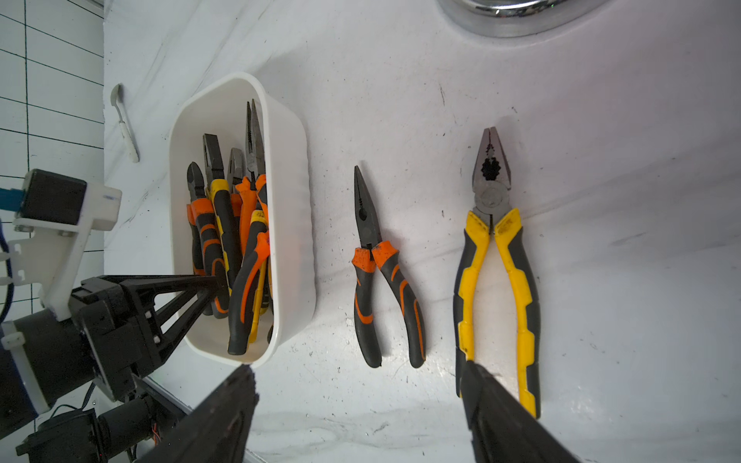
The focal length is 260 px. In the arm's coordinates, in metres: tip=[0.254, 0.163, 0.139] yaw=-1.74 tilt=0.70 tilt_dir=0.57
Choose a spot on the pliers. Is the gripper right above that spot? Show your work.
Pliers: at (492, 216)
Spot straight below the gripper: (439, 305)
Error right in the image ≈ 0.039 m
Error up in the image ≈ 0.063 m
Image right, in the arm's axes = (cos(yaw), sin(yaw)) = (cos(-1.74), sin(-1.74)) = (-0.168, -0.986)
Image up, in the arm's axes = (-sin(yaw), cos(yaw)) = (0.986, -0.168)
Move = error right × image right + error up × image up = 0.039 × (-0.168, -0.986) + 0.063 × (0.986, -0.168) = (0.056, -0.049) m
New position = tip + move = (0.254, 0.163) + (0.056, -0.049) = (0.310, 0.114) m
Length of the move = √(0.056² + (-0.049)²) = 0.074 m
Lined up (within 0.02 m)? 0.074 ≥ 0.02, so no
